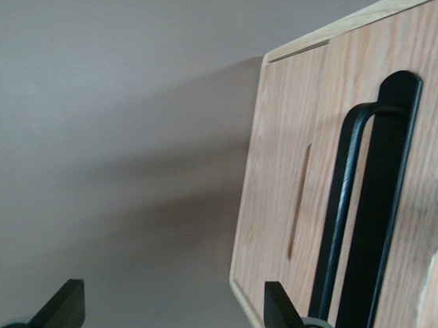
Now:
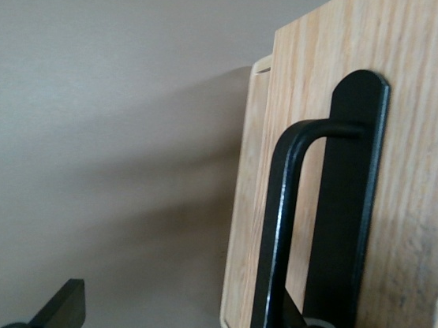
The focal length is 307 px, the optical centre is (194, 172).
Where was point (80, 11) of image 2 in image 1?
[116, 8]
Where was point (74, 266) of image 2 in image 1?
[106, 228]
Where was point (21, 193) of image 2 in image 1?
[64, 164]
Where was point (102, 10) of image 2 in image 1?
[134, 7]
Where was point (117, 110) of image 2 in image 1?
[145, 94]
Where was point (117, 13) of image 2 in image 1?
[146, 10]
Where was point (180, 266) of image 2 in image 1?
[196, 232]
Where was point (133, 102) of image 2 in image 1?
[159, 87]
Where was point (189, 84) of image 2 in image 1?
[206, 72]
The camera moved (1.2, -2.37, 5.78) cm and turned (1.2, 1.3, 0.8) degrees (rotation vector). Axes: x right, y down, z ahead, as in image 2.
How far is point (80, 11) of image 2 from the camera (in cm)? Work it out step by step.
In image 1: (116, 8)
Lens distortion: small
With the camera's turn undone = (116, 8) rotated by (-1.2, -1.3, -0.8) degrees = (107, 16)
Disparity in x = 107 - 80 = 27 px
Pixels from centre = 107 - 194 = -87 px
Depth = (focal length * move right - pixels from centre * move ahead) / disparity = (307 * 1.2 - (-87) * 5.78) / 27 = (368.4 - (-502.86)) / 27 = 871.26 / 27 = 32.3 cm
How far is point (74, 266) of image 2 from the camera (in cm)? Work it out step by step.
In image 1: (106, 228)
Lens distortion: small
With the camera's turn undone = (106, 228) rotated by (-1.2, -1.3, -0.8) degrees = (99, 236)
Disparity in y = 236 - 266 = -30 px
Pixels from centre = 236 - 172 = 64 px
Depth = (focal length * move down - pixels from centre * move ahead) / disparity = (307 * (-2.37) - 64 * 5.78) / (-30) = (-727.59 - 369.92) / (-30) = -1097.51 / (-30) = 36.6 cm
